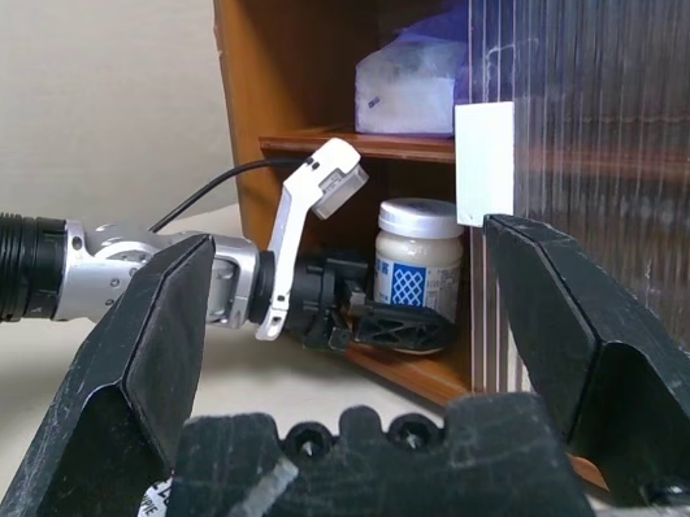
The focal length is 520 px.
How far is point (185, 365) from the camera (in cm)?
8.6
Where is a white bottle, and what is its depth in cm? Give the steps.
Pixel: (419, 250)
Edge pixels: (375, 252), (461, 262)
Size in pixels = √((461 - 375)² + (262 - 252)²) = 87 px
Real size ≈ 5.0 cm
Depth = focal length · real size / size in pixels = 520 · 5.0 / 87 = 29.9 cm
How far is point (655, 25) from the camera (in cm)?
19.3
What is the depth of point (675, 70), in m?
0.190
